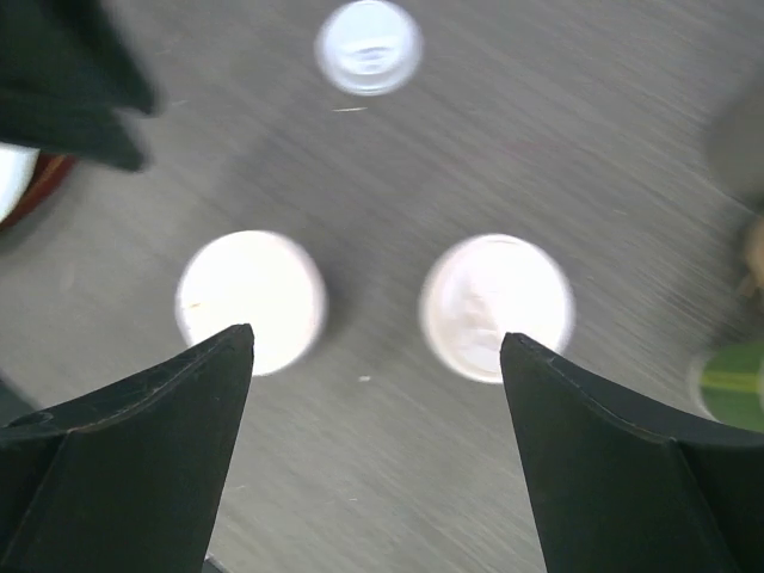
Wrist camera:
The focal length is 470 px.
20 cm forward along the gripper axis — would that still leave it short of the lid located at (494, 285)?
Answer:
No.
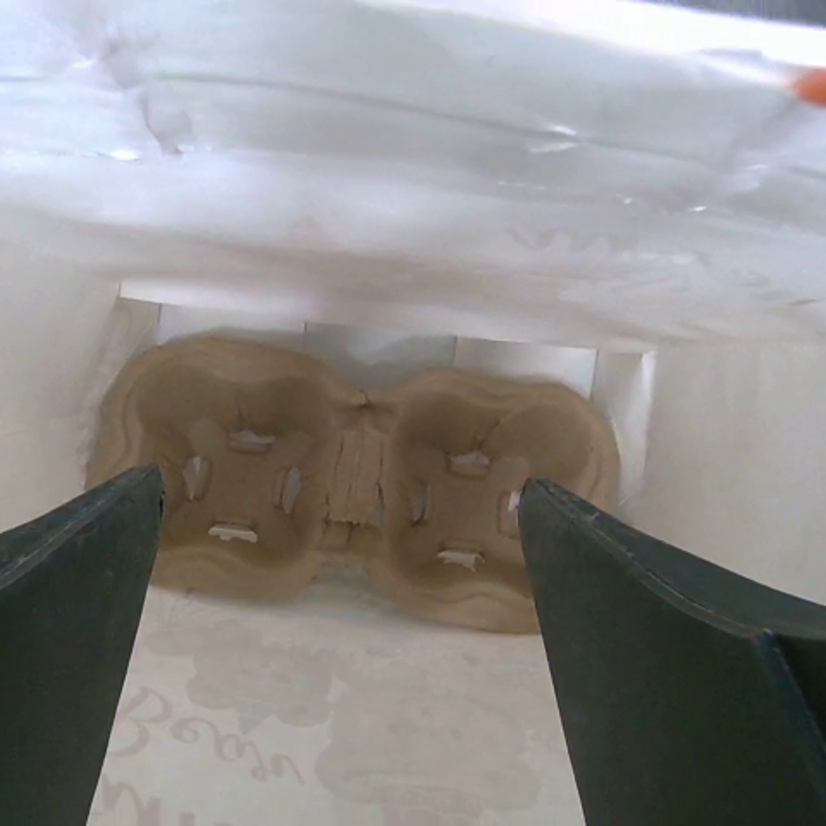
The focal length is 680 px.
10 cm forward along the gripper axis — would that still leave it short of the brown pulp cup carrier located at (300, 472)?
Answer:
No.
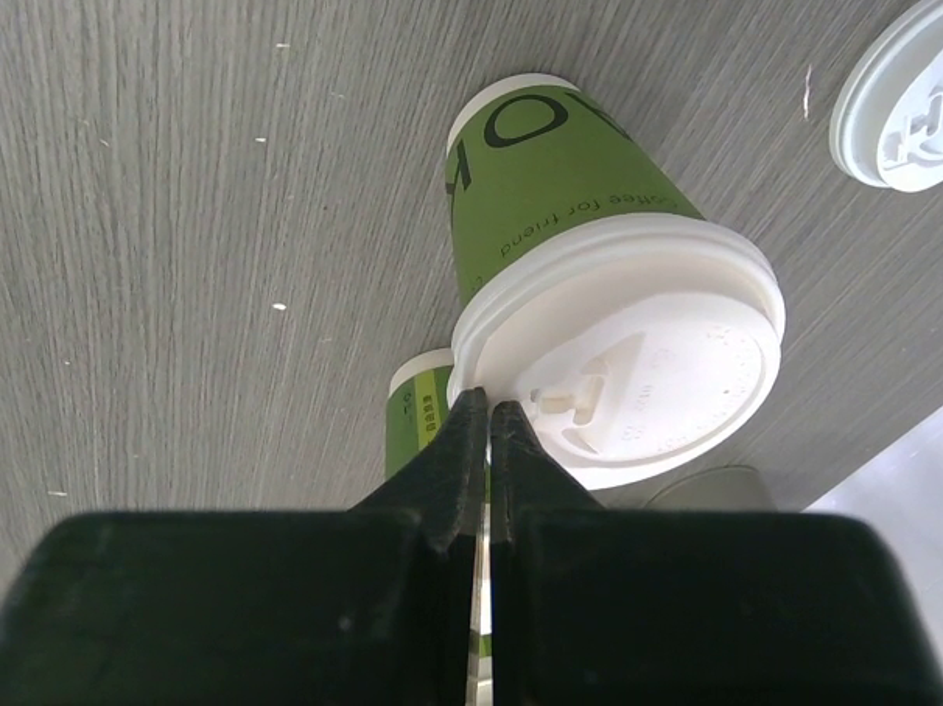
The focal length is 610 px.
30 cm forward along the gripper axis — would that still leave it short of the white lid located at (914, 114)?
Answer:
No.
